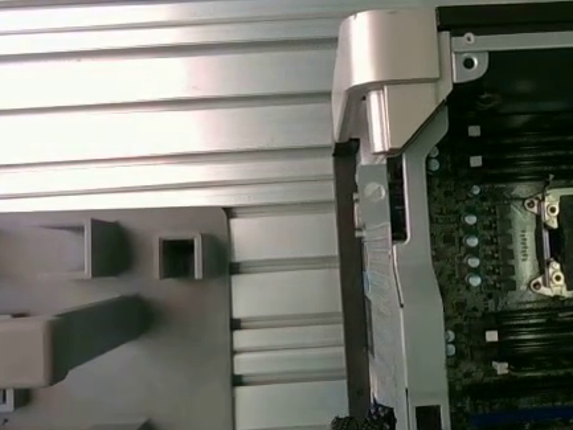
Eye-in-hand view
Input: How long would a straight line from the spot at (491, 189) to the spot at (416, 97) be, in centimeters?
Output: 16.8 centimeters.
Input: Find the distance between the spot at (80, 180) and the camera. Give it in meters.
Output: 0.387 meters.
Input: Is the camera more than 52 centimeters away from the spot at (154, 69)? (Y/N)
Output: N.
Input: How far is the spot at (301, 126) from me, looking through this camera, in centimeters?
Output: 37.9 centimeters.
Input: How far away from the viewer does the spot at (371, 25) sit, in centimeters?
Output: 21.0 centimeters.
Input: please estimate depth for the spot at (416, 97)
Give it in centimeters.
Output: 20.9 centimeters.
